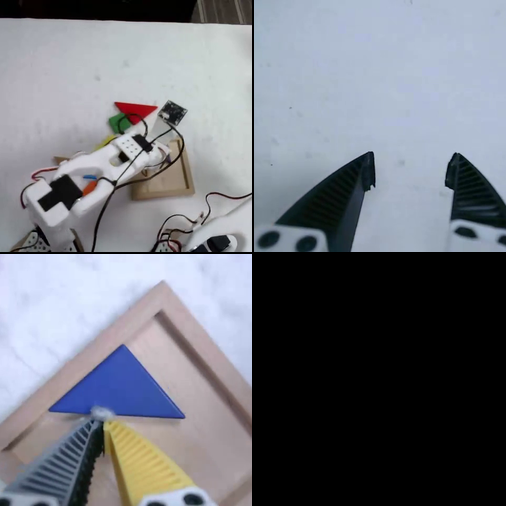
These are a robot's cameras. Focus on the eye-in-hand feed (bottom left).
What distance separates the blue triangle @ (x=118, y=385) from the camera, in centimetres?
Roughly 12 centimetres
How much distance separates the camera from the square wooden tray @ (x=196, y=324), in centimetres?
Roughly 12 centimetres
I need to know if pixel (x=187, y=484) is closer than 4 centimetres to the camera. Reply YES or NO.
NO
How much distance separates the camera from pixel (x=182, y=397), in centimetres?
Roughly 13 centimetres
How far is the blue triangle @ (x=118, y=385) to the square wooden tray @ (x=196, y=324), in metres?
Roughly 0.05 metres
